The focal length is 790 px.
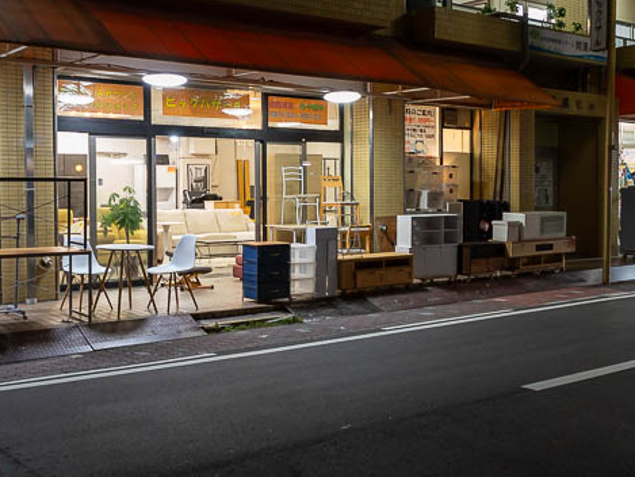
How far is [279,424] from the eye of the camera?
21.1 feet

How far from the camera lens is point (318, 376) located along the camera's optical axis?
8135 mm

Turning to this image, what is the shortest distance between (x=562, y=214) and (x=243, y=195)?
7.08 metres

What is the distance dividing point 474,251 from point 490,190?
3694 millimetres

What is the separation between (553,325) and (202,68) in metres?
6.44

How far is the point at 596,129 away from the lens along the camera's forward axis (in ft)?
66.3

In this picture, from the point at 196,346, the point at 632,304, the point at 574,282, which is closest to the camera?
the point at 196,346

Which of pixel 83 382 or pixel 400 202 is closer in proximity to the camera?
pixel 83 382

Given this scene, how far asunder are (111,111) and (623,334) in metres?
9.32

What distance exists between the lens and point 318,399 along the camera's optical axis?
7.20m

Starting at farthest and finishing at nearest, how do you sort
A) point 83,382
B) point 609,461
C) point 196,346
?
1. point 196,346
2. point 83,382
3. point 609,461

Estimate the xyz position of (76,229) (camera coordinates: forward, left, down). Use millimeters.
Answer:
(14480, 4227, -164)

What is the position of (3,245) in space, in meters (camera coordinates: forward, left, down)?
(12.53, 4.72, 0.10)

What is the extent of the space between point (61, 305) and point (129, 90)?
14.9 ft

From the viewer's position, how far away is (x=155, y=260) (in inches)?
602

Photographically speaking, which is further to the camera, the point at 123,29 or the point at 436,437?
the point at 123,29

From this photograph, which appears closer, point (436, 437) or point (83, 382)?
point (436, 437)

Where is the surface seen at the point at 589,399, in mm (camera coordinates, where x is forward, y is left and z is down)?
(6924, -2429, 1437)

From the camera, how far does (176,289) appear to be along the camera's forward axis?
41.1 feet

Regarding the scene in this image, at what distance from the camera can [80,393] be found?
769cm

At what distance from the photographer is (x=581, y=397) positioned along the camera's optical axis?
22.9 ft

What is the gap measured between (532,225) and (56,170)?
9.47 m

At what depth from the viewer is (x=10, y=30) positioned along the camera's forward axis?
10.5 metres
